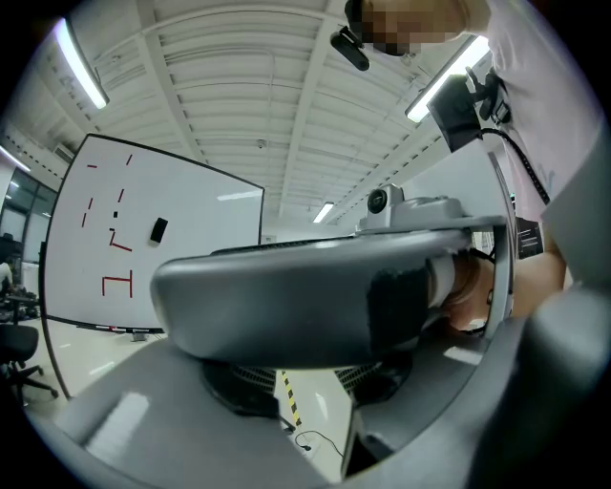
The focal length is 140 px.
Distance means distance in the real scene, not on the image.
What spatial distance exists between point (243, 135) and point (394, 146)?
92.47 inches

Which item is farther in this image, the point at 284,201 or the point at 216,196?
the point at 284,201

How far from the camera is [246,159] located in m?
2.23

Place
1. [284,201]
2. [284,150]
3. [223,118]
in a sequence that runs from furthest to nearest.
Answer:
1. [284,201]
2. [284,150]
3. [223,118]

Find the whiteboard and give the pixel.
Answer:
(172, 201)

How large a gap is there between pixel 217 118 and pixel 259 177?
1450 millimetres

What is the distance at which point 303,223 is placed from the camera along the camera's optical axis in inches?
178.26

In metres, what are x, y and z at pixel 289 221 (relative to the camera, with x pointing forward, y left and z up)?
(4.474, 0.512, 0.660)

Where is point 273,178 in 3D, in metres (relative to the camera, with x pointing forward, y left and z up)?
(2.849, 0.683, 1.346)

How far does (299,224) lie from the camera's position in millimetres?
4505

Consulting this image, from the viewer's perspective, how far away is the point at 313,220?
14.188 feet

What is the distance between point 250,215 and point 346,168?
7.686 feet

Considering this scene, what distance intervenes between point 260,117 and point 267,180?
1472 mm

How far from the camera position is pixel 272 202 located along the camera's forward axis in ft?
12.84

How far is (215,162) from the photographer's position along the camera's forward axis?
2.19m

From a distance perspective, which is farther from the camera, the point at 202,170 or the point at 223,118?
the point at 223,118

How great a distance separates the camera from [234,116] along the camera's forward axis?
1.39 m

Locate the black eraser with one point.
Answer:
[158, 230]

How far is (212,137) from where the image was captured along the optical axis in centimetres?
163.2
